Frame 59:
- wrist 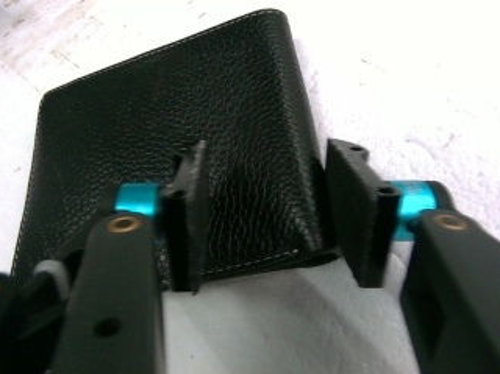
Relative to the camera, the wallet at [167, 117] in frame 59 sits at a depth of 12 centimeters.
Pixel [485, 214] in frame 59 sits 10 centimeters from the camera.
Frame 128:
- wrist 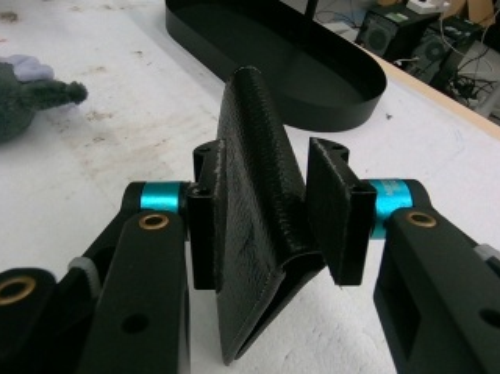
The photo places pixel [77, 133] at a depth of 27 centimeters.
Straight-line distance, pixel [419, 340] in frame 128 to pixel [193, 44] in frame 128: 37 centimeters.
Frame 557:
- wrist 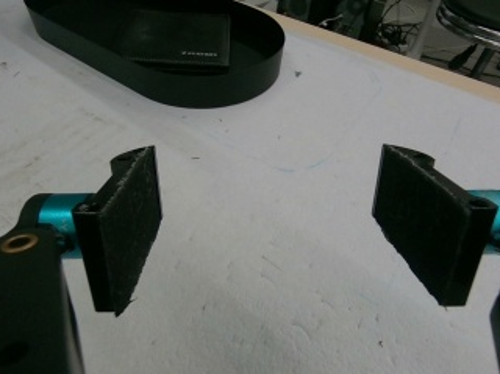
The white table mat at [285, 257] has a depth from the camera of 19 centimeters.
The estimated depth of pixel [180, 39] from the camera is 32 centimeters.
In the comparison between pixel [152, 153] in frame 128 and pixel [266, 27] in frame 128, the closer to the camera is pixel [152, 153] in frame 128.
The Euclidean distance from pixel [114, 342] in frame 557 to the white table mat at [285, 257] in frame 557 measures 10 centimeters.
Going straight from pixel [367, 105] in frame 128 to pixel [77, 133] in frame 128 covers 25 centimeters.
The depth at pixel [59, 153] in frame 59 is 13 centimeters.
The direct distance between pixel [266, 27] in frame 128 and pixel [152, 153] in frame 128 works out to 28 centimeters.
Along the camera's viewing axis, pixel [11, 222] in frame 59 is 14 centimeters out.
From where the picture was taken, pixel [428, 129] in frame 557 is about 28 centimeters away.
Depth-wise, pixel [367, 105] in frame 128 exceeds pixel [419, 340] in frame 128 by 25 centimeters.
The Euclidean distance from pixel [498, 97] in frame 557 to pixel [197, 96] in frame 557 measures 28 centimeters.
